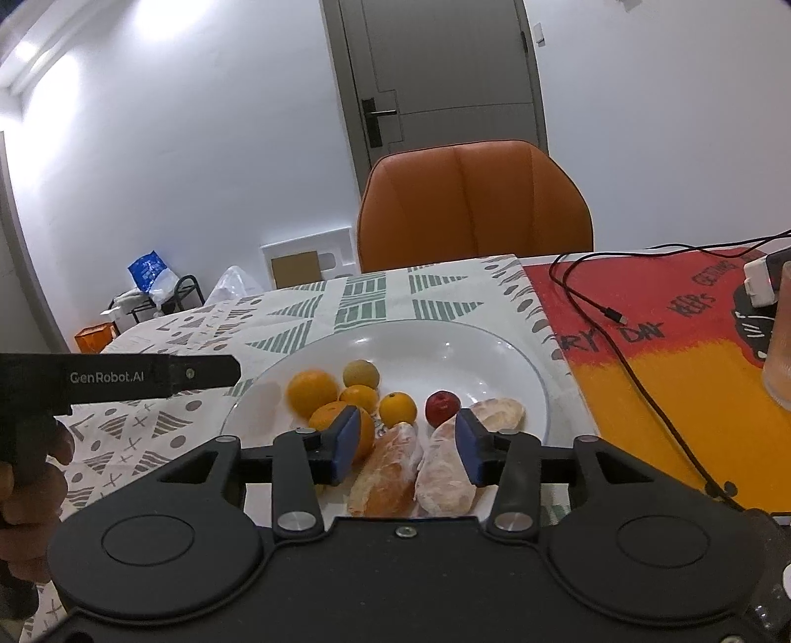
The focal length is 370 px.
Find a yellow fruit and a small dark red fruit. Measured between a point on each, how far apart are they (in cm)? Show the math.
Yellow fruit: pixel (396, 407), depth: about 23.8 cm
Small dark red fruit: pixel (443, 405), depth: about 23.5 cm
Difference across the image: about 3.1 cm
Depth difference = 23.8 - 23.5 = 0.3 cm
Straight-line distance = sqrt(difference across the image^2 + depth difference^2) = sqrt(3.1^2 + 0.3^2) = 3.1 cm
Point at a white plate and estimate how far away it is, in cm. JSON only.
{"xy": [418, 358], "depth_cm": 29.1}
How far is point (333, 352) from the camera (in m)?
0.300
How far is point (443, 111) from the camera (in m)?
1.444
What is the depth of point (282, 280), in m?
1.776
